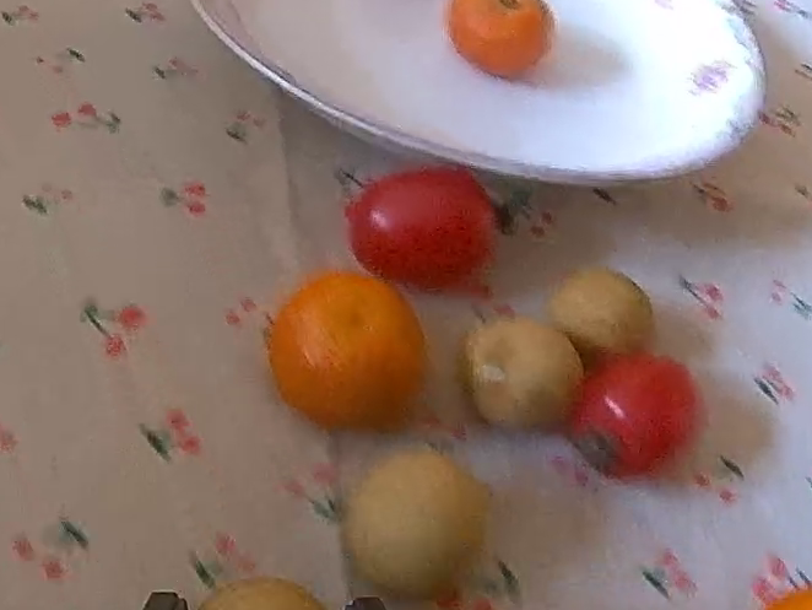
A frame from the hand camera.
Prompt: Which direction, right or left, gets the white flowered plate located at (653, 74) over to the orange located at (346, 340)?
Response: left

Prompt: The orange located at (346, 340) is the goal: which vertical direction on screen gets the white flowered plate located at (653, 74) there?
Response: down

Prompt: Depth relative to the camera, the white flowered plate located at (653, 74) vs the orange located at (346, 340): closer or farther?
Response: farther

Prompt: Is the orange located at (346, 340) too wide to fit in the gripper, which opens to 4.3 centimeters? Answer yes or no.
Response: no

